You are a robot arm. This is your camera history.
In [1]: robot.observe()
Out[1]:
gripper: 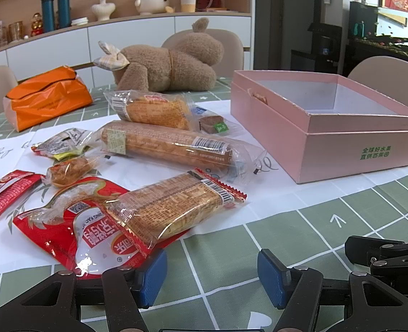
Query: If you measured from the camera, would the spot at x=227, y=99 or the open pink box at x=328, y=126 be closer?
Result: The open pink box at x=328, y=126
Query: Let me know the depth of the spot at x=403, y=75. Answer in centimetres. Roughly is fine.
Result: 59 cm
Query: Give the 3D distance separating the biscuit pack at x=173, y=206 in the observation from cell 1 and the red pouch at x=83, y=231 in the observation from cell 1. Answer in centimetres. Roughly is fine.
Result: 6 cm
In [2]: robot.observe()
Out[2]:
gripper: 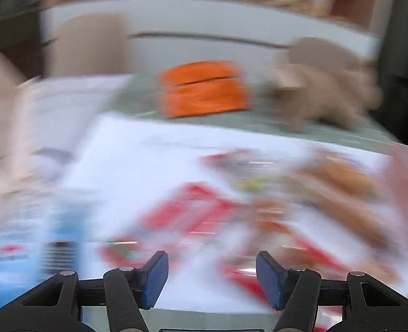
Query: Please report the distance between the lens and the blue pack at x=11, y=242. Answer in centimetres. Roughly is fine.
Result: 22 cm
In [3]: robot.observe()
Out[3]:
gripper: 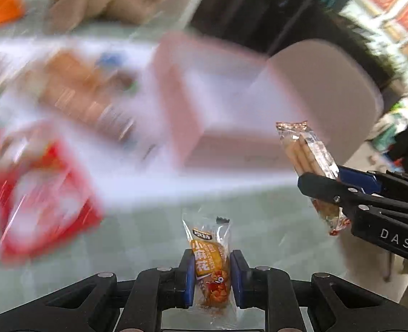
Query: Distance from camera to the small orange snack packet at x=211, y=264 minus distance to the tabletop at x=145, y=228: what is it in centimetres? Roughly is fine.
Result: -11 cm
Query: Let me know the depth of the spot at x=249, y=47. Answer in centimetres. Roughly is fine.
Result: 216 cm
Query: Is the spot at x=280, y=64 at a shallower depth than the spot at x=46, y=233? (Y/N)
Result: N
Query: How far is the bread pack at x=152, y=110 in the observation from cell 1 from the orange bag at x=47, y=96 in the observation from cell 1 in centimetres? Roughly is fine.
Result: 27 cm
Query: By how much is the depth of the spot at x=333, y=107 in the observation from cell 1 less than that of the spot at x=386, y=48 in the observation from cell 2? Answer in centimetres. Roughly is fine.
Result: 189 cm
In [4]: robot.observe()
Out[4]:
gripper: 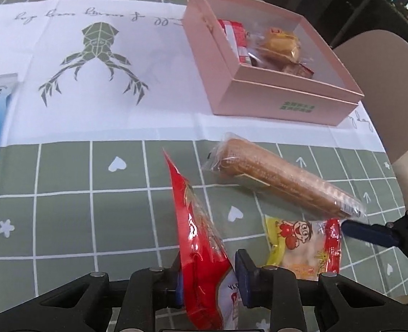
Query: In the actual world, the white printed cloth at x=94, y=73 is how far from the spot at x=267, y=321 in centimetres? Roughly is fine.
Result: 29 cm
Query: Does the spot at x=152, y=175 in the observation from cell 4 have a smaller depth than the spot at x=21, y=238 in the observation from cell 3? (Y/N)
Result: N
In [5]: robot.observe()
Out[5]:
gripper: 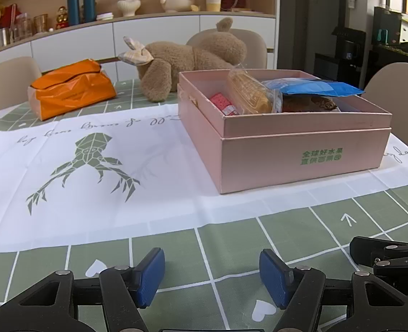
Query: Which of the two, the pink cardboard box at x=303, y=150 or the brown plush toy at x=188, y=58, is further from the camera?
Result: The brown plush toy
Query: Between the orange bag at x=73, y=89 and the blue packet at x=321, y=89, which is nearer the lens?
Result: The blue packet
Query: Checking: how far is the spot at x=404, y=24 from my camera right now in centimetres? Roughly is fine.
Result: 153 cm
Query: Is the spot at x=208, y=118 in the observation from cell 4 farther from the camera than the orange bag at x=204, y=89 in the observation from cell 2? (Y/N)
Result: N
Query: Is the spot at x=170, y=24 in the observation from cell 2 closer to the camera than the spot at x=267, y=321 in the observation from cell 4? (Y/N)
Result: N
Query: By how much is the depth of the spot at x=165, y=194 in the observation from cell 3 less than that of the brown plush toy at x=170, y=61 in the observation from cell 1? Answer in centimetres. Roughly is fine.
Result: 22 cm
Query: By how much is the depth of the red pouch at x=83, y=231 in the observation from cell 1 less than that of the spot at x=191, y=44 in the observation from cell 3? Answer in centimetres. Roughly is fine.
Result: 23 cm
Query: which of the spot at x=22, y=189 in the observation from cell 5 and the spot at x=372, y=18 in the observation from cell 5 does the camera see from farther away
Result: The spot at x=372, y=18 in the observation from cell 5
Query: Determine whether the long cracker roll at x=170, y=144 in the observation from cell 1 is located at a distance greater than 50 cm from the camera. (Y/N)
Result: N
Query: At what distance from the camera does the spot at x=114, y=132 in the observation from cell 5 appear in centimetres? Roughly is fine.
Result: 35 cm
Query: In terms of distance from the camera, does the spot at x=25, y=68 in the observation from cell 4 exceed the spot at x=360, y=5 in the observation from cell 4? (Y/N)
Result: N
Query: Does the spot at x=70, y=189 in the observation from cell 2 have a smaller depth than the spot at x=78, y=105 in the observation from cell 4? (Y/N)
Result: N
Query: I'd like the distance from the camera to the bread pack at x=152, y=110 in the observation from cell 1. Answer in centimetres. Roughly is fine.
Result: 28 cm
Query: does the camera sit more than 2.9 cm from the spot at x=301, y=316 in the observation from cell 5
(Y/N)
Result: Y
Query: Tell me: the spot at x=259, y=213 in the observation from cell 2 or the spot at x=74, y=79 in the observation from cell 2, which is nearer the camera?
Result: The spot at x=259, y=213 in the observation from cell 2
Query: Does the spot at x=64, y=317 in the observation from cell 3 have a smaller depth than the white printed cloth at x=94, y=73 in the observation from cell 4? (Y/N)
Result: Y
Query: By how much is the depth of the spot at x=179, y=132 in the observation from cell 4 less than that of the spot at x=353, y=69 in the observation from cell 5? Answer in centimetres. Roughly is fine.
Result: 167 cm
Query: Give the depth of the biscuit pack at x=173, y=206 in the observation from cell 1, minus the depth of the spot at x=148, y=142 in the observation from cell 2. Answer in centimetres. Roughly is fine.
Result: -21 cm
